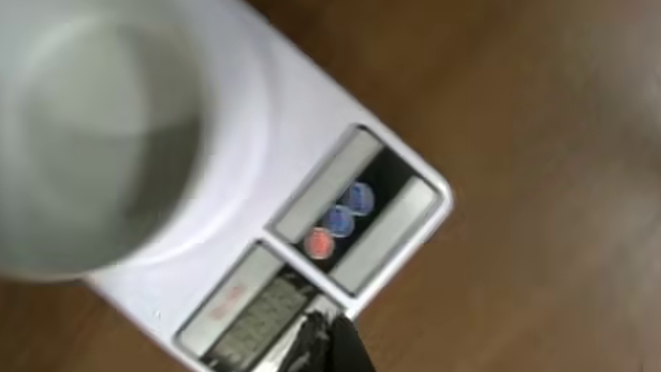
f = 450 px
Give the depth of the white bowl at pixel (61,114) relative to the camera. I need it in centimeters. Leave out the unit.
20.0
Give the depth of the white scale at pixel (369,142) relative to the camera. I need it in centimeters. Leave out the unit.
21.6
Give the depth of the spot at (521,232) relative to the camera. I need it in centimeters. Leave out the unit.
23.4
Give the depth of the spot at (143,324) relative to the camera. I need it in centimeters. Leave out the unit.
22.2
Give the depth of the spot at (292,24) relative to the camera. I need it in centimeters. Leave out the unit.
23.5
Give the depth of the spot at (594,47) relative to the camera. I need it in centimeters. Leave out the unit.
22.8
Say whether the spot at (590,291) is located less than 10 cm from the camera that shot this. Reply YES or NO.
NO
